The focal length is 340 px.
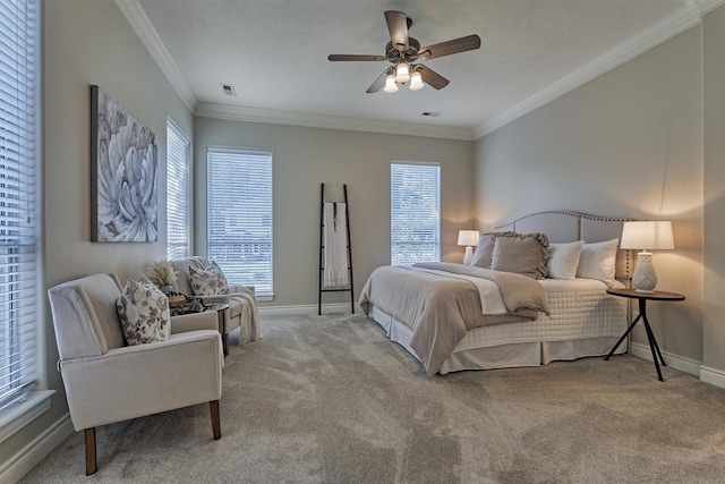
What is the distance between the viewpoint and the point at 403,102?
4.43 metres

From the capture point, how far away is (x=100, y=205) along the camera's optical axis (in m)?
2.14

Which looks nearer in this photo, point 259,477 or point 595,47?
point 259,477

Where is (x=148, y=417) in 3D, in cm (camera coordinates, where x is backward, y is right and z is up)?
(-208, -130, -107)

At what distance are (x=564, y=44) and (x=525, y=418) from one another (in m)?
3.19

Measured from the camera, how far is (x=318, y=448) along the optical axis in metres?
1.78

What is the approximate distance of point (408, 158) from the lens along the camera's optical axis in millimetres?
5352

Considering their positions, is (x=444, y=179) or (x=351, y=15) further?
(x=444, y=179)

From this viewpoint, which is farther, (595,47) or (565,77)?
(565,77)

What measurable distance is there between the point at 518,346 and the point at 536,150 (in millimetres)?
2674

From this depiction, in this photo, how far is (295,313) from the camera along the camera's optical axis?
484 cm

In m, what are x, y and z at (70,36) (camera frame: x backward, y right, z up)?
(-1.93, -1.65, 1.16)

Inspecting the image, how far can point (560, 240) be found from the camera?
3.88 m

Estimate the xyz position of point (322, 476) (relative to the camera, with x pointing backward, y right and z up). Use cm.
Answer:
(-157, -19, -108)

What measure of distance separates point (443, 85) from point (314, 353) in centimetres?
273

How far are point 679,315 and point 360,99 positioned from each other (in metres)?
3.88

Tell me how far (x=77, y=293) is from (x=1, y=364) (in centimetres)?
44

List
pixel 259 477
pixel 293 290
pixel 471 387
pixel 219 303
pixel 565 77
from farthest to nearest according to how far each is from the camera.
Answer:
1. pixel 293 290
2. pixel 565 77
3. pixel 219 303
4. pixel 471 387
5. pixel 259 477

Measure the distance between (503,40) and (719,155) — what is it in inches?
73.6

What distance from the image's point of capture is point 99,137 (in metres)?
2.13

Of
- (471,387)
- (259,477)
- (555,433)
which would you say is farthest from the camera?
(471,387)

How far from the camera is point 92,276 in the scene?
6.30 feet

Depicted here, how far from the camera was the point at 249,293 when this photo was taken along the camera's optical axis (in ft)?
12.5
